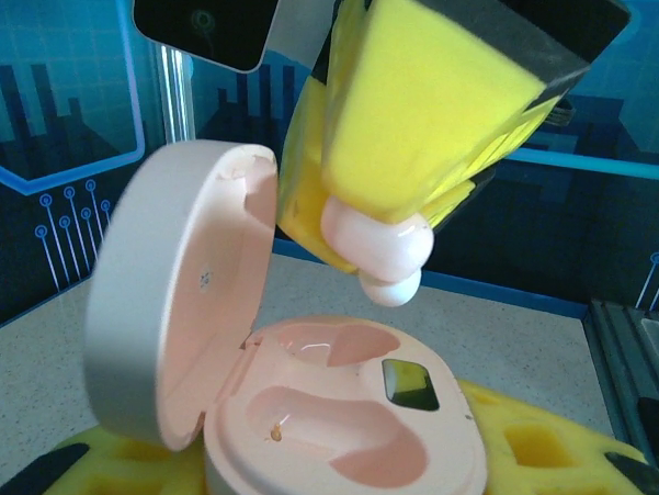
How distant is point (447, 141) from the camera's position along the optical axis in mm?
68

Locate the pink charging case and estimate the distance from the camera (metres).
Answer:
[348, 428], 0.062 metres

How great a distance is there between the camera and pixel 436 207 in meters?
0.104

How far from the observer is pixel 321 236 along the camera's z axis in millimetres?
79

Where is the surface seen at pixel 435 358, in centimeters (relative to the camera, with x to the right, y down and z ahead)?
(2.0, 2.1, 7.9)

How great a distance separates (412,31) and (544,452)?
69 millimetres

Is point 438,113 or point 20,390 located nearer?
point 438,113

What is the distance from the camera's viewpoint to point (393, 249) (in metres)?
0.071

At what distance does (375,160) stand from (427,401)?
0.038m

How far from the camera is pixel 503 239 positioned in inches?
25.77

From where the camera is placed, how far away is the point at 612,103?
53.7 centimetres

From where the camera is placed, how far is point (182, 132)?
766 millimetres

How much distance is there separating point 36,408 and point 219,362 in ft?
1.539

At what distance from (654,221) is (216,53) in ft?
2.115

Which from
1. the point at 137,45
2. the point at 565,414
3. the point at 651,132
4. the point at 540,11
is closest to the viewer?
the point at 540,11

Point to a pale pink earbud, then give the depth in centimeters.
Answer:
[385, 254], 7.1 centimeters

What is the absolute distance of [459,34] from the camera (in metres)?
0.067

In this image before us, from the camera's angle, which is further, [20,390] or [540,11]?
[20,390]

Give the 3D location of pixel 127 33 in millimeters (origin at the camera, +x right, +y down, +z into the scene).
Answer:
(-307, -325, 649)
